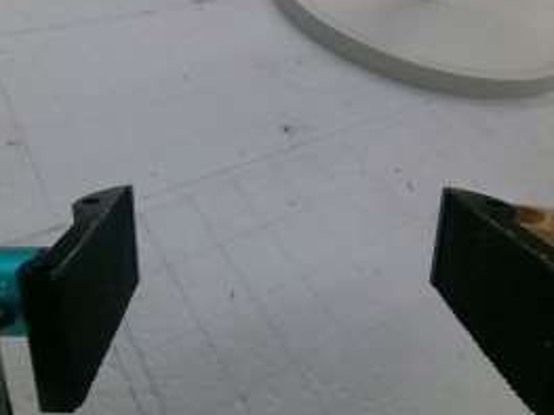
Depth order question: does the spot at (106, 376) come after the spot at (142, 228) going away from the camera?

no

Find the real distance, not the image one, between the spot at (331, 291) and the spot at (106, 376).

7.7 centimeters

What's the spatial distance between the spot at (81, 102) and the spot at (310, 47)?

13.2 centimeters

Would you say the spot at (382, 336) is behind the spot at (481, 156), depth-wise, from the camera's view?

no

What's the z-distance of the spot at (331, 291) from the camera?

16.0 centimeters

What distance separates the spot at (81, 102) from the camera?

19.7 centimeters

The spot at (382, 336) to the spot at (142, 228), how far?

9.0 centimeters

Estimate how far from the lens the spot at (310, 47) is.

26.1 centimeters

